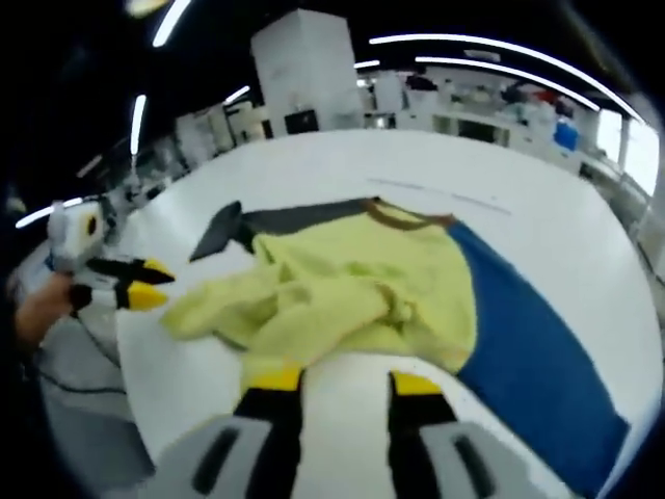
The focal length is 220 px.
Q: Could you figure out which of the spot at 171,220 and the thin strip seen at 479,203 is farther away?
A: The spot at 171,220.
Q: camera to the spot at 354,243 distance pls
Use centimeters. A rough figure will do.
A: 26 centimeters, roughly.
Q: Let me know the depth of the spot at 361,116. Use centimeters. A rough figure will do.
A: Approximately 242 centimeters.
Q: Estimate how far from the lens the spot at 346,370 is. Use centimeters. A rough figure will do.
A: The camera is 15 centimeters from the spot at 346,370.
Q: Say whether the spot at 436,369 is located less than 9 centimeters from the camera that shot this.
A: no
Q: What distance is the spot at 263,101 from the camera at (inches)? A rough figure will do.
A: I'd estimate 93 inches.
